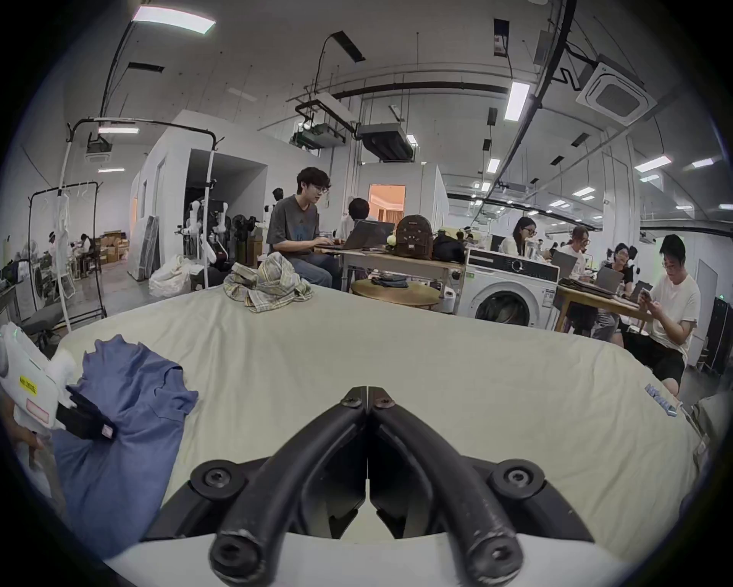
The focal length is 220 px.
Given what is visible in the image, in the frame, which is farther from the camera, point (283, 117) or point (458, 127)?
point (458, 127)

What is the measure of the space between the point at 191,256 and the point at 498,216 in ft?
27.493

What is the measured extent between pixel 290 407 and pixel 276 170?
209.13 inches

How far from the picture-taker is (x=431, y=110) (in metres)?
4.562

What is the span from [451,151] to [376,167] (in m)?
2.633

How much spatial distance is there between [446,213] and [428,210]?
1.711 meters

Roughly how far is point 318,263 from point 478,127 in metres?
6.967

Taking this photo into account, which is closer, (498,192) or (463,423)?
(463,423)

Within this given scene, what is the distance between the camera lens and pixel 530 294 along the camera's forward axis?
3.266ft

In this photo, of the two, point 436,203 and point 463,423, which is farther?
point 436,203

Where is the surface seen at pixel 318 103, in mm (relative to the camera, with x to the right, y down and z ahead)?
(-948, -3803, 3191)

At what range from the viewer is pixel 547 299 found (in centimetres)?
95.4

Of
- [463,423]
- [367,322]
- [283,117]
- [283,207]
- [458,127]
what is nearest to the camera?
[463,423]

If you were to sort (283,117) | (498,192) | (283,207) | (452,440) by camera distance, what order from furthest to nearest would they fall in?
(498,192), (283,117), (283,207), (452,440)

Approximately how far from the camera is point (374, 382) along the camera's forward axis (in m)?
0.391

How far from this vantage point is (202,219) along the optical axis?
2.246 meters

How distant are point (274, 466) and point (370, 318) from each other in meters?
0.663

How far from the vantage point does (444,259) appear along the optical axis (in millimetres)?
1255

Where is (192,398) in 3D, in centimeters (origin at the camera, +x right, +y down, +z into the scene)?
(-28.0, 17.0, 25.0)

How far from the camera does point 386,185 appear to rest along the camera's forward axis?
18.708 feet

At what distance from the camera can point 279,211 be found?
1.428 metres

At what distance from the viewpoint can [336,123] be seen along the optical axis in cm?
449.1

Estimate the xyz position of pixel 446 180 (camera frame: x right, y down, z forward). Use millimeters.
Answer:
(2715, -3833, 6443)
